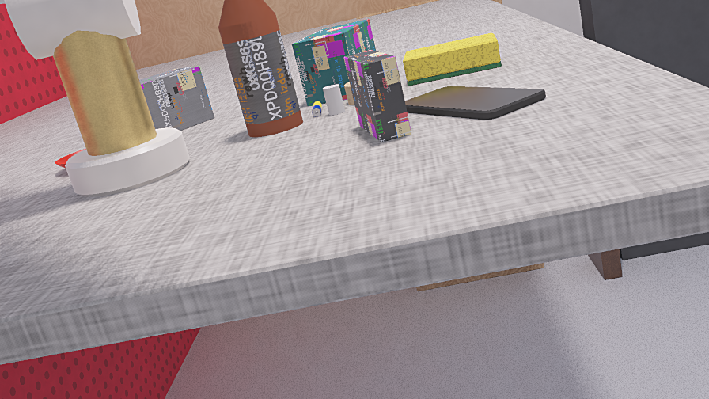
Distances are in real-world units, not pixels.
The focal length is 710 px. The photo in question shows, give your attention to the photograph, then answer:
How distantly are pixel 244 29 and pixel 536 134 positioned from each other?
34.5cm

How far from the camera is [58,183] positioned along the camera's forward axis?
2.594 feet

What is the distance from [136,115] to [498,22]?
0.78 m

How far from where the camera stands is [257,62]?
747 mm

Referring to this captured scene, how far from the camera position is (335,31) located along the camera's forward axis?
890 millimetres

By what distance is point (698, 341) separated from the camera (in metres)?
1.82

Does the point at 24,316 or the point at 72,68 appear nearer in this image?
the point at 24,316

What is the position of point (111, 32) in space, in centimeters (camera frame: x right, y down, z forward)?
(-22.9, -15.7, 66.4)

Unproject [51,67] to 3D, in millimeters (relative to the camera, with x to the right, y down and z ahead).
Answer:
(-810, -353, 1891)

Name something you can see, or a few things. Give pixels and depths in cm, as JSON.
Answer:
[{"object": "box", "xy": [378, 94], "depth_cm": 61.3}, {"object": "sponge", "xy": [452, 59], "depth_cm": 84.4}, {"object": "cap", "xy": [334, 100], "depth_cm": 78.9}]

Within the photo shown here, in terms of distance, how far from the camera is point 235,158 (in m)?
0.70

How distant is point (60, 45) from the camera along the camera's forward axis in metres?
0.66

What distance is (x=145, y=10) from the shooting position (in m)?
2.25

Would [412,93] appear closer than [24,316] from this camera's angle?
No

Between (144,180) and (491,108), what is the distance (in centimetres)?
33.3

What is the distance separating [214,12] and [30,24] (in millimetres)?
1674

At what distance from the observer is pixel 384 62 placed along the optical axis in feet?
1.99

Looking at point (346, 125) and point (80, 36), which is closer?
point (80, 36)
